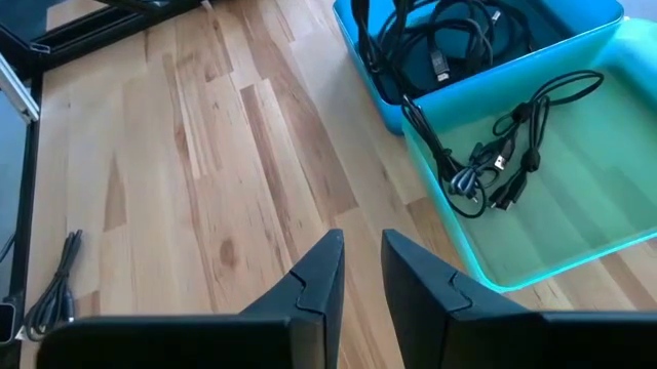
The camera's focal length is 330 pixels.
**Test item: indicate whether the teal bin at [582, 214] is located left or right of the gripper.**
right

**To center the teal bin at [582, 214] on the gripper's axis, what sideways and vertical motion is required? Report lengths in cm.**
22.7 centimetres to the right, 8.2 centimetres down

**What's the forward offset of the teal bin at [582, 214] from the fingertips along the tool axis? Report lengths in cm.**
19.1 centimetres

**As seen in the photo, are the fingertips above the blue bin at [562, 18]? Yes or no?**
no

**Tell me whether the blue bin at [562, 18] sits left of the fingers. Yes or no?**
no

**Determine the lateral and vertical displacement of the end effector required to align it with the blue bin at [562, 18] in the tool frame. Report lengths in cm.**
26.3 centimetres to the right, 10.4 centimetres up

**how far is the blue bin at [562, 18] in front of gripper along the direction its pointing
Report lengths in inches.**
13.6 inches

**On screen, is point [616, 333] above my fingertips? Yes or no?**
no

